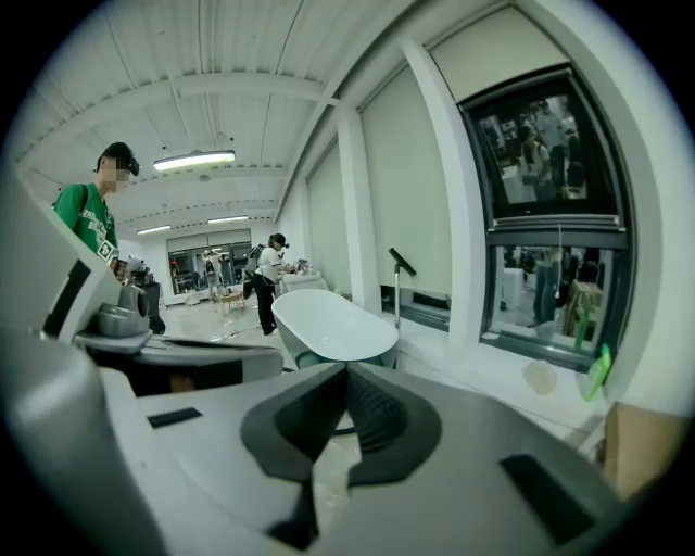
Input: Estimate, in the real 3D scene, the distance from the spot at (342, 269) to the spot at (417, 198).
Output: 1.3 metres.
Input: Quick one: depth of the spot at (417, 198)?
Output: 1.0 metres.
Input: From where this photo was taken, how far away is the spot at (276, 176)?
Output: 2.7 metres.
